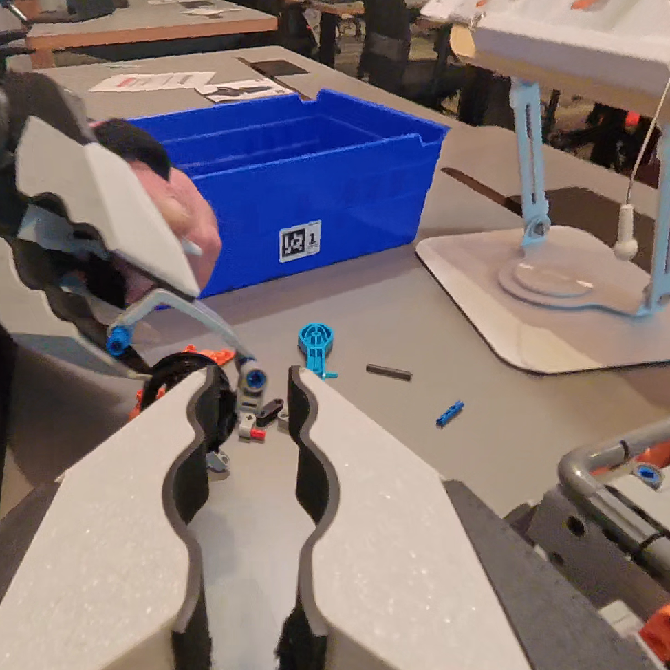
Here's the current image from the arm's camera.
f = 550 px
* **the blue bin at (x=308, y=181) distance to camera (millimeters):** 470
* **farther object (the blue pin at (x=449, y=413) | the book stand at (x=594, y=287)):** book stand
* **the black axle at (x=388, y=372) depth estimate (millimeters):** 389
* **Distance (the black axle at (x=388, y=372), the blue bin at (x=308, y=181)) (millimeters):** 177
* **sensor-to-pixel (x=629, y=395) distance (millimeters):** 383
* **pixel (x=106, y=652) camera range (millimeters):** 58
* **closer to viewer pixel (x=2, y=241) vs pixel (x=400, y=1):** pixel (x=2, y=241)
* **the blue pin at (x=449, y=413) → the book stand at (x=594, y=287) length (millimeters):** 204
